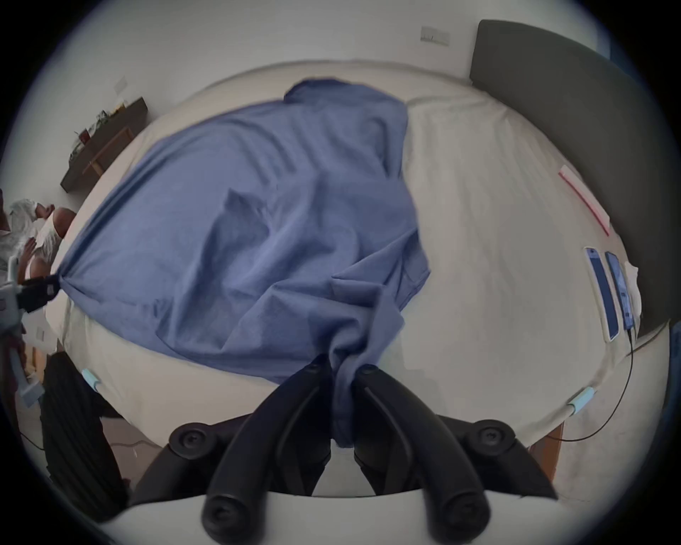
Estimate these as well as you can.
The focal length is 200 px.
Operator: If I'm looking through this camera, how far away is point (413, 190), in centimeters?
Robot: 19.8
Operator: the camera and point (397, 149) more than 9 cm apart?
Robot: Yes
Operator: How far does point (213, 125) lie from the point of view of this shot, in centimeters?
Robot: 29.4
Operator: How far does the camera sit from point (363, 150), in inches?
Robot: 8.1
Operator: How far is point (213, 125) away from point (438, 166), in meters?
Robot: 0.435
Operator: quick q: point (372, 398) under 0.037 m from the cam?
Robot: No
